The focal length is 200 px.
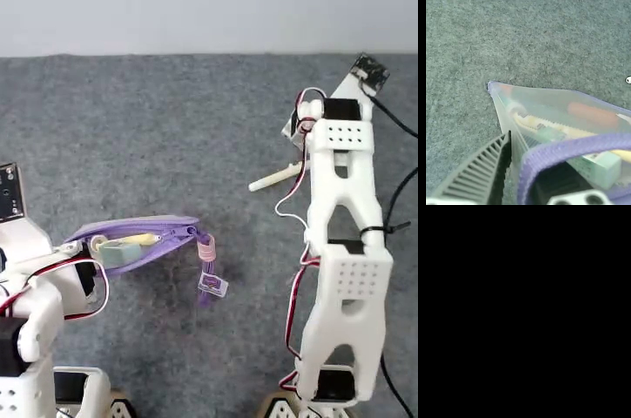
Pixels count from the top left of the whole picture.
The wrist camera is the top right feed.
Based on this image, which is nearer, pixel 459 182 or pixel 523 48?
pixel 459 182

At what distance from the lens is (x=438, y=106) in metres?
0.26

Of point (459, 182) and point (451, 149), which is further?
point (451, 149)

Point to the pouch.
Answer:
(565, 117)

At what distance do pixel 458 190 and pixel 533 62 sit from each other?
25.0cm

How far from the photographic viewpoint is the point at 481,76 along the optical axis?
0.938 ft

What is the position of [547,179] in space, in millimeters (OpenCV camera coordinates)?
(8, 34, 89)

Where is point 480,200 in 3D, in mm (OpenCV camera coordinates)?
(-19, 38, 78)

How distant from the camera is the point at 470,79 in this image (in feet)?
0.92

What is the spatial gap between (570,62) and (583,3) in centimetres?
12.1

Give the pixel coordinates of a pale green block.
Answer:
[600,165]

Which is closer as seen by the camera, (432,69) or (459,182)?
(459,182)

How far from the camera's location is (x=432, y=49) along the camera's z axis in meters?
0.28

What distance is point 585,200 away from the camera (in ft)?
0.24

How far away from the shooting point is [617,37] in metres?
0.35

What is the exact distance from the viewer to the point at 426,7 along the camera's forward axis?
296mm

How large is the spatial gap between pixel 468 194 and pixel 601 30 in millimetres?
350

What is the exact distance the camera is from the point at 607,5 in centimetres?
37.1

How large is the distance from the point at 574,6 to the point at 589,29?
48 millimetres
